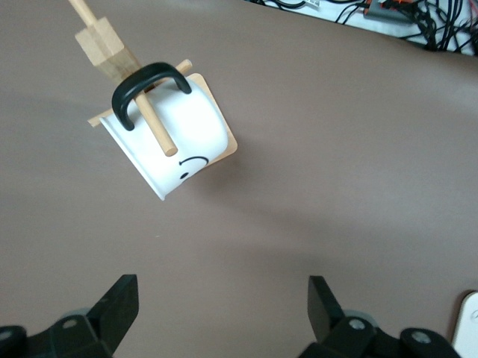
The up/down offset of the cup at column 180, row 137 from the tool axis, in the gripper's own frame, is 9.3 cm up.
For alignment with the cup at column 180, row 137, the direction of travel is left.
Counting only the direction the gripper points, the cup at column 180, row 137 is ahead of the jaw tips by 9.3 cm.
